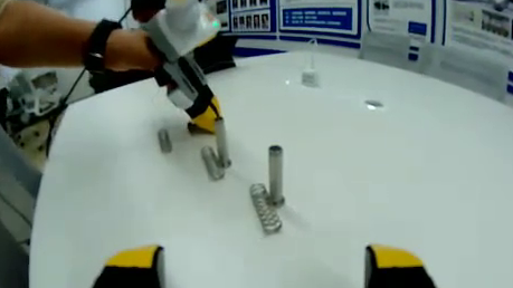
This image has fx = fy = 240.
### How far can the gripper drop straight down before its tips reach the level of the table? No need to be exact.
approx. 4 cm

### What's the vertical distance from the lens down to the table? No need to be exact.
approx. 15 cm

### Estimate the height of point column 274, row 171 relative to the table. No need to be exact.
approx. 4 cm

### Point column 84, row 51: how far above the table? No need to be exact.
approx. 15 cm

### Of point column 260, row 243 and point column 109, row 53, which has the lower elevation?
point column 260, row 243

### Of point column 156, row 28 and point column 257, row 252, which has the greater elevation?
point column 156, row 28

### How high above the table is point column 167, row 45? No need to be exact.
approx. 14 cm

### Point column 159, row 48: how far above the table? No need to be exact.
approx. 14 cm

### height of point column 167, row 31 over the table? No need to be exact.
approx. 15 cm

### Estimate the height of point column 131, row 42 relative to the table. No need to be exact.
approx. 15 cm

